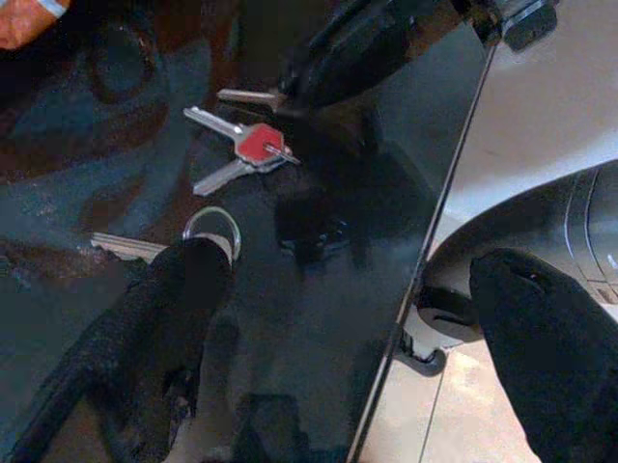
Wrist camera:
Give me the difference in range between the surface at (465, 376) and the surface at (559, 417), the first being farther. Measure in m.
0.706 metres

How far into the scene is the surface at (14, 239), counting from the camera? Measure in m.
0.145 metres

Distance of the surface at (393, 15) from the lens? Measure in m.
0.138 metres

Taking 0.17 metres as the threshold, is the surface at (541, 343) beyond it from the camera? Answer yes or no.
No

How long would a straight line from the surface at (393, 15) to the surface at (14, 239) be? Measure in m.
0.160 metres

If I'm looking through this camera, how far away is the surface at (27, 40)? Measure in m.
0.179 metres

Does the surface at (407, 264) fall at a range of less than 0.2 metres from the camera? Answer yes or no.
Yes

